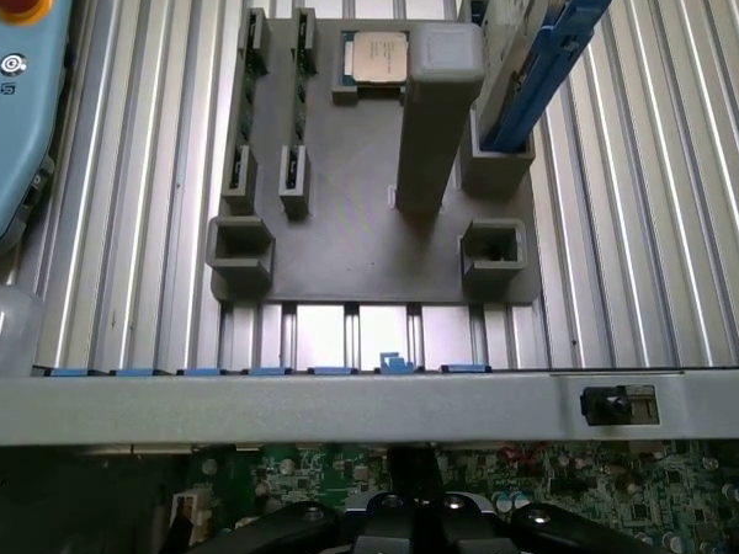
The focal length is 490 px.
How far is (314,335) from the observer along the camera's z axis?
301 mm

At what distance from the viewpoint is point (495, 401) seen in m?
0.122

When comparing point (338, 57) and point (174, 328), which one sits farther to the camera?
point (338, 57)

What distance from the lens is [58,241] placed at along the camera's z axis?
31.8cm

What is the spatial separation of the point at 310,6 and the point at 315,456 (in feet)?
1.082

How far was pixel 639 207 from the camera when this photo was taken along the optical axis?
0.329m

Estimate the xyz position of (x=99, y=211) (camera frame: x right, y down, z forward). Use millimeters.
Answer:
(-182, -44, 326)

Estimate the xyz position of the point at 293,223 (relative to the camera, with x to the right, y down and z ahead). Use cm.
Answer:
(-4.9, -3.5, 31.8)

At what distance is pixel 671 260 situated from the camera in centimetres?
31.7

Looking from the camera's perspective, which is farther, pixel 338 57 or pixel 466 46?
pixel 338 57

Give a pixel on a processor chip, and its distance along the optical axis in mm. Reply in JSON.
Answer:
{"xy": [382, 57], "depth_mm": 340}

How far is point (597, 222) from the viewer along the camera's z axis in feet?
1.069

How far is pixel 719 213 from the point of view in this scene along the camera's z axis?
1.072ft

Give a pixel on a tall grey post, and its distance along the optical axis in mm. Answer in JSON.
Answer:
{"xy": [430, 112], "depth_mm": 212}

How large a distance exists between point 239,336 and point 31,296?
0.138 m

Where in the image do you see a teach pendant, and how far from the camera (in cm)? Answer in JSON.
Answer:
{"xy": [11, 112], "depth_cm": 30.3}

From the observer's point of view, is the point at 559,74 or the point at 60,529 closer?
the point at 60,529

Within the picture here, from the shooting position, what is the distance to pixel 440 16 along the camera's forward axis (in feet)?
1.226

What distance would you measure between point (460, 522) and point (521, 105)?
0.214 meters

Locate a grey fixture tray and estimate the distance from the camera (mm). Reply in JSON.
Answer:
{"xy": [351, 243], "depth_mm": 314}

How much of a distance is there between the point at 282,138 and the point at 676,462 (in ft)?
1.010
